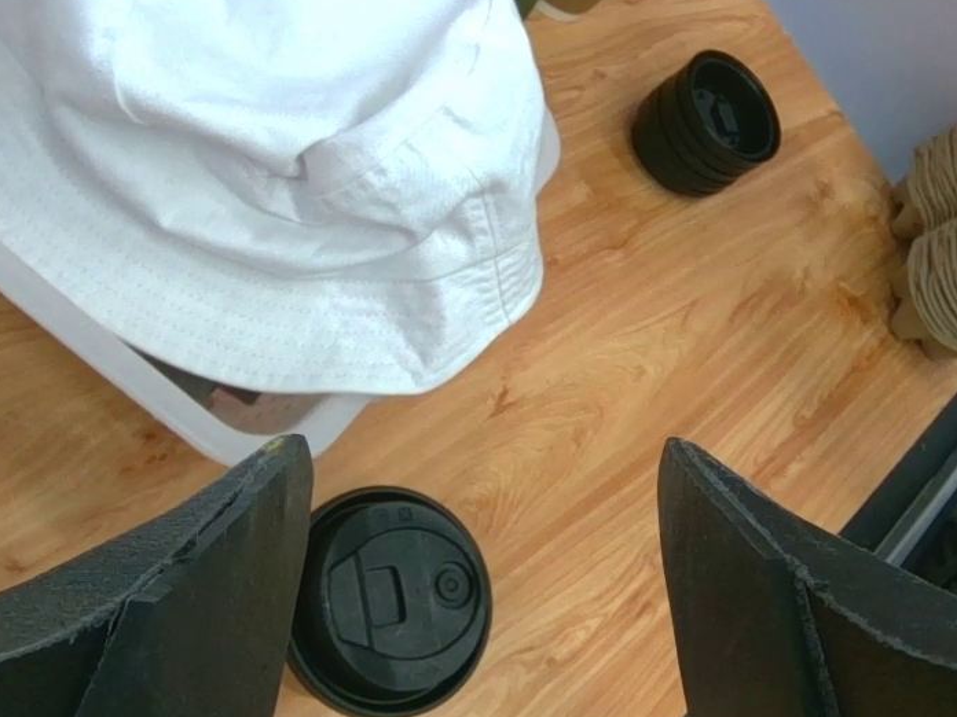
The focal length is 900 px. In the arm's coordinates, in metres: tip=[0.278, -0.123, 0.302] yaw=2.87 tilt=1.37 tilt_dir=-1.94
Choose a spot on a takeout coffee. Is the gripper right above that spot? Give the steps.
Takeout coffee: pixel (392, 602)
Going straight down, the gripper lands at: (179, 670)
Error right in the picture ≈ 0.058 m
Error up in the picture ≈ 0.017 m
Picture right, in the arm's axes = (cos(yaw), sin(yaw)) = (cos(2.87), sin(2.87)) = (-0.963, 0.268)
Picture up, in the arm's axes = (-sin(yaw), cos(yaw)) = (-0.268, -0.963)
Move = error right × picture right + error up × picture up = 0.058 × (-0.963, 0.268) + 0.017 × (-0.268, -0.963) = (-0.060, -0.001) m
New position = tip + move = (0.278, -0.123) + (-0.060, -0.001) = (0.218, -0.124) m
Distance to move = √((-0.060)² + (-0.001)²) = 0.060 m
Lined up (within 0.02 m)? 0.060 ≥ 0.02, so no
